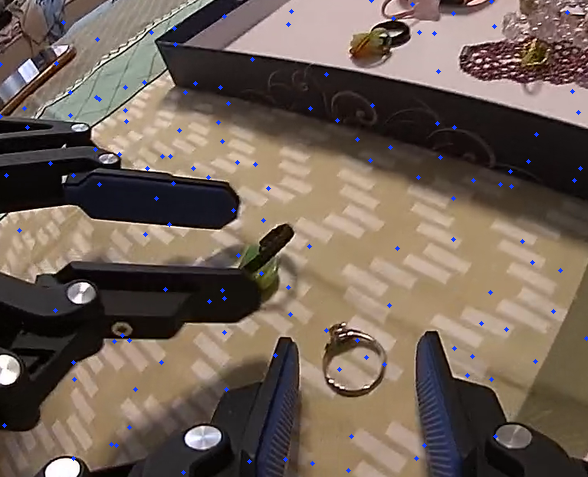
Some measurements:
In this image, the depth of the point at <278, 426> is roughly 4 inches.
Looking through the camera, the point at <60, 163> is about 6 inches away.
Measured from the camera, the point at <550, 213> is 6 inches away.
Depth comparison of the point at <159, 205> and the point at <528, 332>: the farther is the point at <159, 205>.
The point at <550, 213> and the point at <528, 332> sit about 2 inches from each other.
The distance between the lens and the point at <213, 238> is 7 inches.
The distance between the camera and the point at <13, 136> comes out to 6 inches.
